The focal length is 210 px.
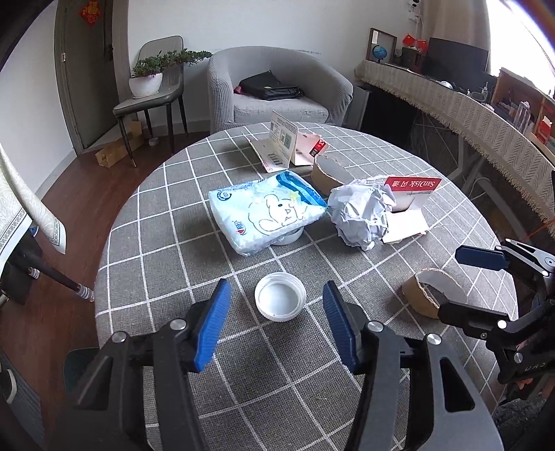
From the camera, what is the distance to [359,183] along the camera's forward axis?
0.164 metres

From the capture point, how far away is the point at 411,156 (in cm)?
30.9

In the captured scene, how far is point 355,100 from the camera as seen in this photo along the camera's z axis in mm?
1292

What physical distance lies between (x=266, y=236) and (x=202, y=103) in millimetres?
1569

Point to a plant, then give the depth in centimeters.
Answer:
(149, 76), 81.7 centimeters

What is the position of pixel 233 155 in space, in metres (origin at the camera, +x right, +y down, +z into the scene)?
(-0.052, -0.091, 0.246)

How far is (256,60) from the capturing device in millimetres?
1042

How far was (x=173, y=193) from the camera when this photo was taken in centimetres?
19.2

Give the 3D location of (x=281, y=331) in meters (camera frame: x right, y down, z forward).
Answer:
(0.003, 0.061, 0.118)

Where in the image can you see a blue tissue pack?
(267,210)

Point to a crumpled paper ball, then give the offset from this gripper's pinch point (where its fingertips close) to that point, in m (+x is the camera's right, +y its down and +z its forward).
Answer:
[360, 213], offset (0.062, -0.047, 0.016)

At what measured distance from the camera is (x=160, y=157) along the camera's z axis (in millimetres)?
1219

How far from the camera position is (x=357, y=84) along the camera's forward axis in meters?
1.266

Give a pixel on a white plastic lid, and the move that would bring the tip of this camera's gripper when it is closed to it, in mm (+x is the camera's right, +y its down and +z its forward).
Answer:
[280, 296], offset (3, 7, 0)

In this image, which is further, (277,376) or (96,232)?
(96,232)

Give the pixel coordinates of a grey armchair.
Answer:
(280, 110)

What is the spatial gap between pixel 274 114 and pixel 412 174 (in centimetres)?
21.7

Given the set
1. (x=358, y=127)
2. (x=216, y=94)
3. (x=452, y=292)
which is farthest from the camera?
(x=358, y=127)

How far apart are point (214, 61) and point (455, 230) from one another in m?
1.148

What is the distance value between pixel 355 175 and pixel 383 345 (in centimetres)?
21.4

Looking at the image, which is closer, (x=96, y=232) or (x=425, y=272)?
(x=425, y=272)

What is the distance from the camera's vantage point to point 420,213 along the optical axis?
0.638ft

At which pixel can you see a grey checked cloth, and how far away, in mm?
(173, 243), 154 mm
